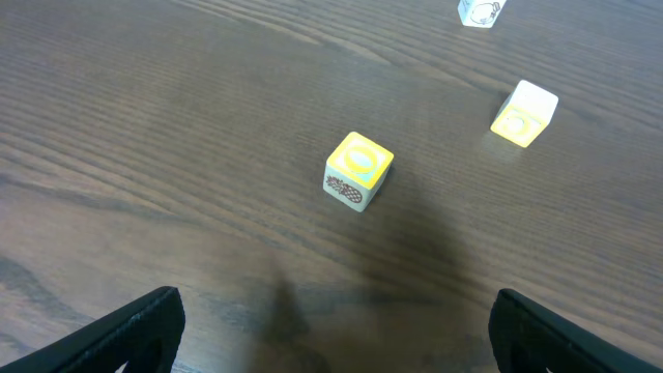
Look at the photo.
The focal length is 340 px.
Input: How far to the left or right of where the gripper is pointing is the block @ column 359, row 160 in millimetres?
Output: 15 to the right
Input: How far forward, along the gripper's axis, is the block @ column 359, row 160 from the tips of the jaws in millimetres? Just the number.
Output: 108
